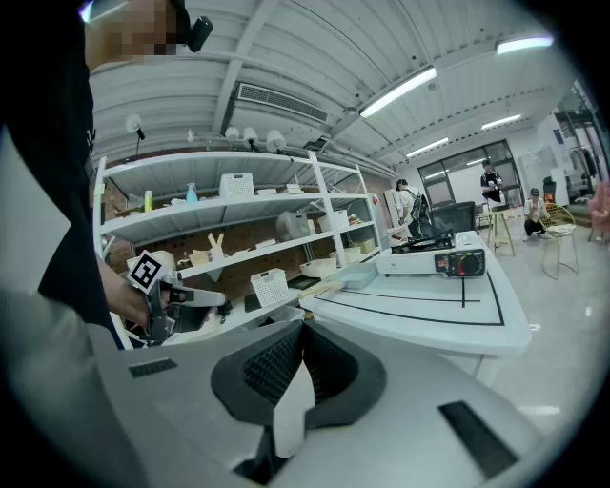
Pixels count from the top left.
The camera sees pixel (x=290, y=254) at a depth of 1.93 metres.
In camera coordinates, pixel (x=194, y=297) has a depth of 0.21 metres.
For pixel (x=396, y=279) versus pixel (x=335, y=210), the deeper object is pixel (x=335, y=210).
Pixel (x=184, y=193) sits 1.20 metres from the camera.
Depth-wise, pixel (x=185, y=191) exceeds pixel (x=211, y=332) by 0.47 metres.
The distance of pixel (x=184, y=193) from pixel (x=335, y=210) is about 2.22 metres.
